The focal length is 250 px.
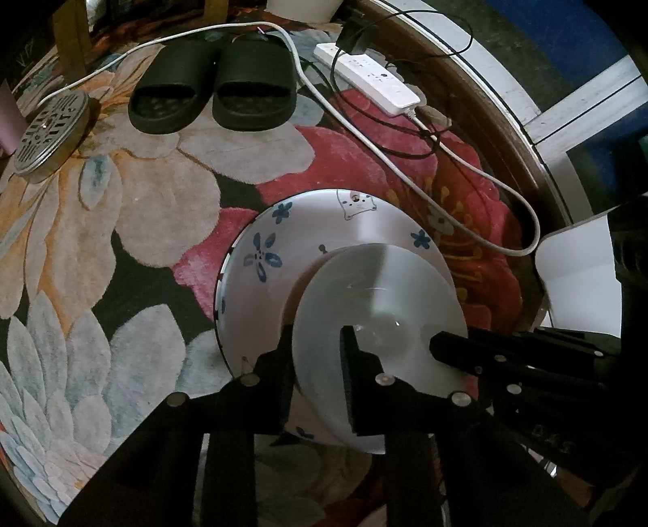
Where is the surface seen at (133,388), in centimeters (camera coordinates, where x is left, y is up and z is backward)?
(15.9, -9.8, -14.6)

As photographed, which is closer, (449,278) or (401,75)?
(449,278)

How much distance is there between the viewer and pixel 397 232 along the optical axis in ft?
0.678

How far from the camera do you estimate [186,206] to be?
196mm

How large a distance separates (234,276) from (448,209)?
0.937 feet

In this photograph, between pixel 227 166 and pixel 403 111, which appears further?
pixel 403 111

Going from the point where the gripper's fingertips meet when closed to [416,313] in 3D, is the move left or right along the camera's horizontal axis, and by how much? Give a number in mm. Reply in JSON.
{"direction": "right", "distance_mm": 59}

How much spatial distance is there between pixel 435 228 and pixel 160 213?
301mm

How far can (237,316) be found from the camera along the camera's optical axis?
0.152 metres

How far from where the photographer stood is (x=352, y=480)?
6.89 inches

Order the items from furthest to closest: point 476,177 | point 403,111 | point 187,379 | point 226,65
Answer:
point 476,177 → point 403,111 → point 226,65 → point 187,379

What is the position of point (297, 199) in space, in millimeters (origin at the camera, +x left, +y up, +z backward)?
(18, 51, -173)

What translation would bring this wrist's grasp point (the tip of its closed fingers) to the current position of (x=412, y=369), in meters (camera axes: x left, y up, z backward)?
(-0.057, -0.028, -0.013)

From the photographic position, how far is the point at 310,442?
7.22 inches

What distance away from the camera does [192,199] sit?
199 millimetres

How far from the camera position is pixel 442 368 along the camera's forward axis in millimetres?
135

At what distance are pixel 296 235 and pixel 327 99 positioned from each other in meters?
0.227

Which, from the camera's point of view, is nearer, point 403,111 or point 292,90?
point 292,90

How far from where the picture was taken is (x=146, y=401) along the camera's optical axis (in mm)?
148

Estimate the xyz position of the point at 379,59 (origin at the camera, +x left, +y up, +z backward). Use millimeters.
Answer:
(-114, 425, -361)

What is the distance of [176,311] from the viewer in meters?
0.175

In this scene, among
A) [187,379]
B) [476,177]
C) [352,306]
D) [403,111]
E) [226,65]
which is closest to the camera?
[352,306]

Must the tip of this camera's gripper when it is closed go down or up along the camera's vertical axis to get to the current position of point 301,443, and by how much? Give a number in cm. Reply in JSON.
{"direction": "down", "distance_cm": 11.6}

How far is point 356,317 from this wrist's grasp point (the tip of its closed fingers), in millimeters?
24

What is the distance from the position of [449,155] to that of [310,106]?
0.232m

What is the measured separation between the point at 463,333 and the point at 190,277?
8.06 inches
